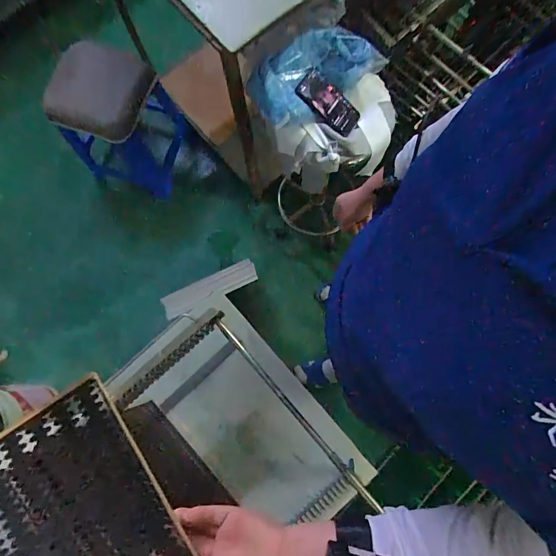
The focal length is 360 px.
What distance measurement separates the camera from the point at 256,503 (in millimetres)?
821

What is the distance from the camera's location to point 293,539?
373 mm

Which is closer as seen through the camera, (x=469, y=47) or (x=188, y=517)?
(x=188, y=517)

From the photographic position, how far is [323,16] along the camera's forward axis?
2.597 ft

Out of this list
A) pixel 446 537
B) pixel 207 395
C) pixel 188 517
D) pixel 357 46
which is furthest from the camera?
pixel 207 395

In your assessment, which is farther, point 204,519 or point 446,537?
point 204,519

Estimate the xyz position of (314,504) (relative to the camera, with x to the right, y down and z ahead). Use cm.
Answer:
(8.5, 52.6, 82.9)

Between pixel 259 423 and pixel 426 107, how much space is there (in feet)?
3.62

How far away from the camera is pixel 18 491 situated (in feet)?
1.36

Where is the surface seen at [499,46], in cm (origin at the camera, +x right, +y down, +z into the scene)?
(65.9, -68.8, 106.1)

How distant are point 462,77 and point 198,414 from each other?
3.865 ft

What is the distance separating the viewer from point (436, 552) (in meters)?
0.33

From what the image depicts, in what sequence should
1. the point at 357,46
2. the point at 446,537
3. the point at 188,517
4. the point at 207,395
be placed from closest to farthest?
1. the point at 446,537
2. the point at 188,517
3. the point at 357,46
4. the point at 207,395

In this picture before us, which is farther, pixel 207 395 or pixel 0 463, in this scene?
pixel 207 395

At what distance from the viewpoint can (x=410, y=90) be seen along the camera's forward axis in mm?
1074

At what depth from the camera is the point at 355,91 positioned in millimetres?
839

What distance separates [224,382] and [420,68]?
3.344 feet

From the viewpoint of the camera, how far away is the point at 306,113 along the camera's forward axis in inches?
32.35

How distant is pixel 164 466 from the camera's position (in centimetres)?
81.2

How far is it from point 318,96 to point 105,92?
0.64 m

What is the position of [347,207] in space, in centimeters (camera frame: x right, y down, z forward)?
(13.8, -14.0, 70.9)

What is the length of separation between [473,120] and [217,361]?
2.449ft

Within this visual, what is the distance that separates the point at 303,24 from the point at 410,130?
60.9 centimetres
